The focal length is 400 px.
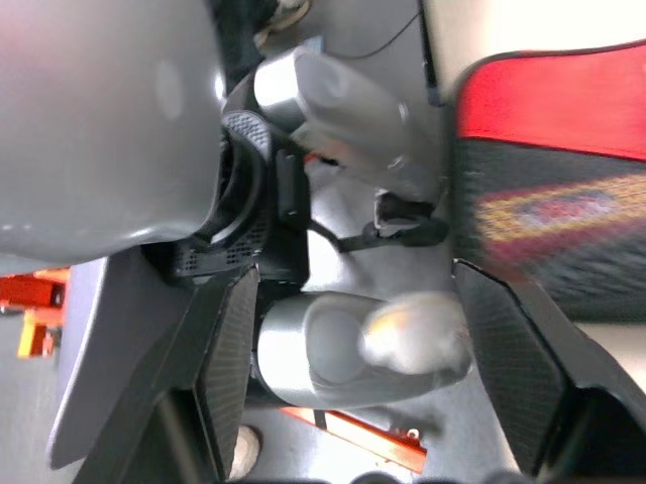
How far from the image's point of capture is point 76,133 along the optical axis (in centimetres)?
11.3

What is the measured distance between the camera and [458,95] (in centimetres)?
18.1

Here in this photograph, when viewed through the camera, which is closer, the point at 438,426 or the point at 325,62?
the point at 325,62

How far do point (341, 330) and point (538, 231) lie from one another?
0.196 meters

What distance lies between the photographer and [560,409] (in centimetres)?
6.2

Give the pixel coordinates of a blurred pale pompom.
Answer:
(414, 327)

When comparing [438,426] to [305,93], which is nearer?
[305,93]

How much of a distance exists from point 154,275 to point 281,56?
0.750 ft

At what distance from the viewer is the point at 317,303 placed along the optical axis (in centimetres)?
32.4

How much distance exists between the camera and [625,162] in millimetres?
150

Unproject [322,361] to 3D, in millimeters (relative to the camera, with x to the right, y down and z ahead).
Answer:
(3, 90, 307)

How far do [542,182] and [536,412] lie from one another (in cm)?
11.8

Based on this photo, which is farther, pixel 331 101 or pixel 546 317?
pixel 331 101

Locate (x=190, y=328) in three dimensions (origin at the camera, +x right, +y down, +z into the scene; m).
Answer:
(-0.023, 0.015, 0.072)

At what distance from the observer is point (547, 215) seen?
0.153 m

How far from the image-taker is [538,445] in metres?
0.067

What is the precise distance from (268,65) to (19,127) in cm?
30.7

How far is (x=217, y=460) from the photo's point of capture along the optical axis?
0.223 ft
